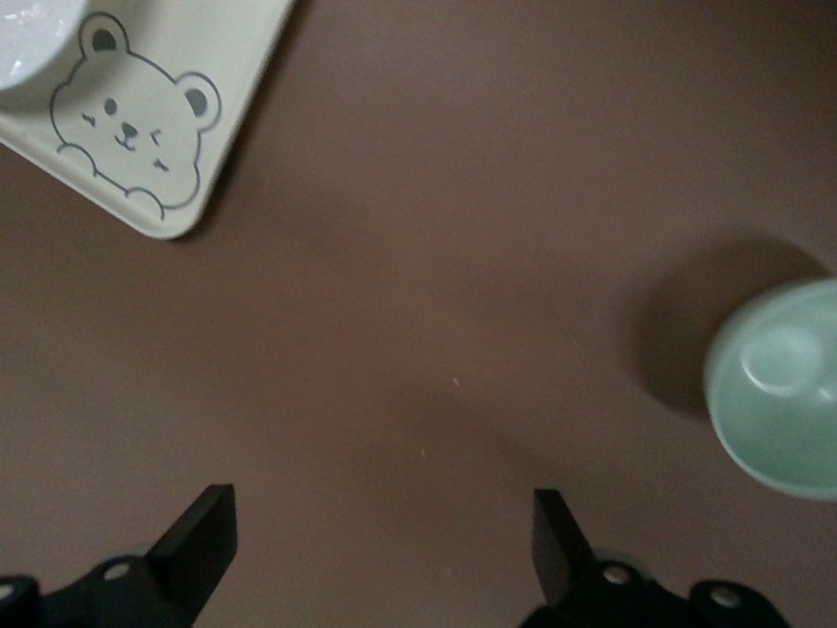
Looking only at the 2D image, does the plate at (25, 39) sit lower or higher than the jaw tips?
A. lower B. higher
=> B. higher
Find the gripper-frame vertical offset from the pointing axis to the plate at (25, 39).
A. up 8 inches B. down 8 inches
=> A. up 8 inches
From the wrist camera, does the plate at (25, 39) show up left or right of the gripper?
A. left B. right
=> A. left
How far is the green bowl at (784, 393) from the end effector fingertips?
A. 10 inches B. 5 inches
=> A. 10 inches
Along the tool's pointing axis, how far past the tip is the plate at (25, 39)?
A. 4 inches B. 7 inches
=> B. 7 inches
